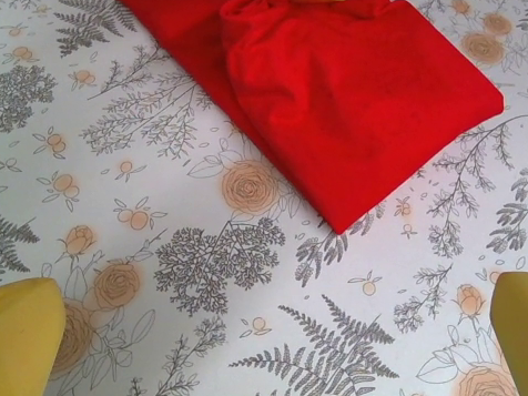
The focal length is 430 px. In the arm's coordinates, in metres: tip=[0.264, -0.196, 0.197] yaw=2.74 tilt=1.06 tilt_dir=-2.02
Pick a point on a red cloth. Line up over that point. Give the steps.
Red cloth: pixel (349, 91)
Where the gripper would land: (253, 379)
Error right in the image ~ 0.062 m
Error up in the image ~ 0.168 m
Image right, in the arm's axes = (cos(yaw), sin(yaw)) = (cos(2.74), sin(2.74)) = (-0.920, 0.391)
Image up, in the arm's axes = (-sin(yaw), cos(yaw)) = (-0.391, -0.920)
Move = error right * image right + error up * image up = 0.062 * (-0.920, 0.391) + 0.168 * (-0.391, -0.920) = (-0.123, -0.130) m
Goal = tip + move = (0.264, -0.196) + (-0.123, -0.130) = (0.141, -0.326) m
Length of the move = sqrt((-0.123)**2 + (-0.130)**2) = 0.179 m
Lined up before the move (within 0.02 m)? 0.179 >= 0.02, so no
